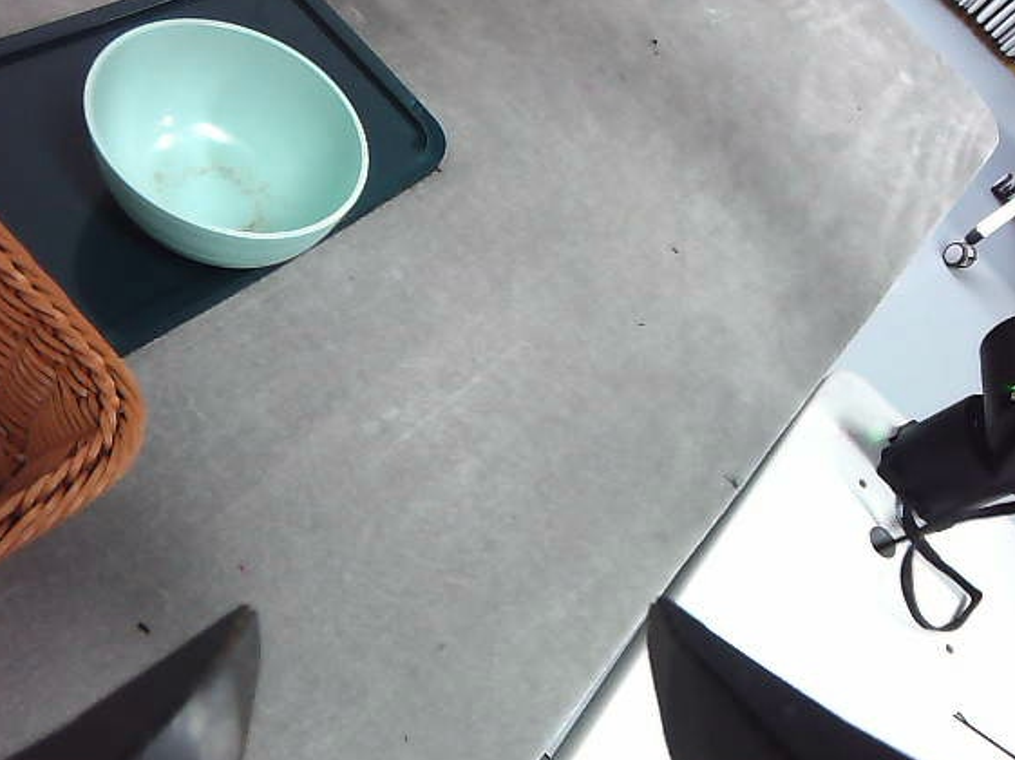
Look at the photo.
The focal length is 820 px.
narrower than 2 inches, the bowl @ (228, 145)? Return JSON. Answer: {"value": false}
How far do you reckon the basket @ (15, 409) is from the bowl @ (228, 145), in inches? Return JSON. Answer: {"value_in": 7.2}
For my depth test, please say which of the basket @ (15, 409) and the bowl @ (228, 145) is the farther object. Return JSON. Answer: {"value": "bowl"}
